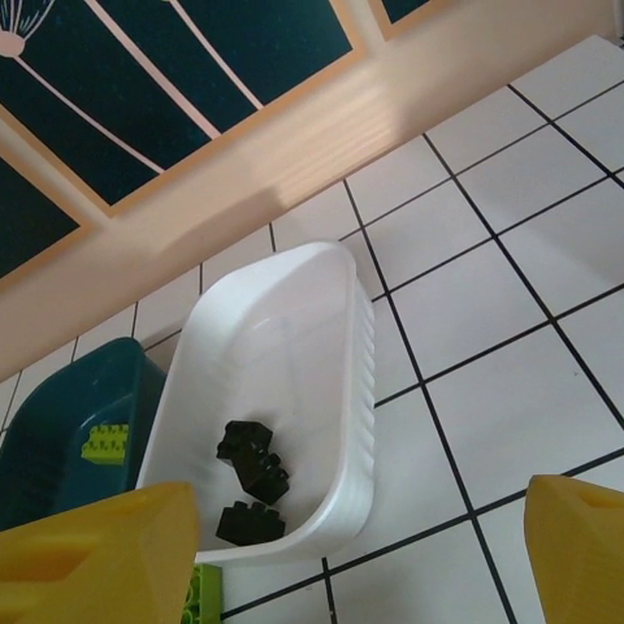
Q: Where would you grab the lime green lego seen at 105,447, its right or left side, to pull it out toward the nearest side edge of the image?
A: left
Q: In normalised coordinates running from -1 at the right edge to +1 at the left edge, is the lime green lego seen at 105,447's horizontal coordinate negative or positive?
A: positive
